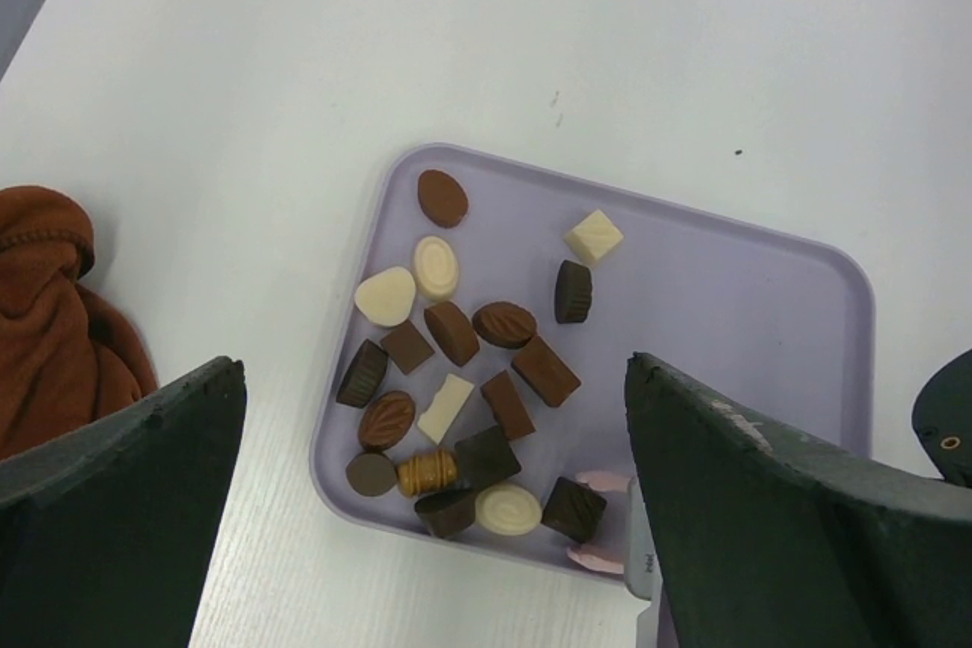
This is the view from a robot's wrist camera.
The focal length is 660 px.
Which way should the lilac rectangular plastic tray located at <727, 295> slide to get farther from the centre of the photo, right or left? right
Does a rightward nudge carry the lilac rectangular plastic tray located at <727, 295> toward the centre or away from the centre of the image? away from the centre
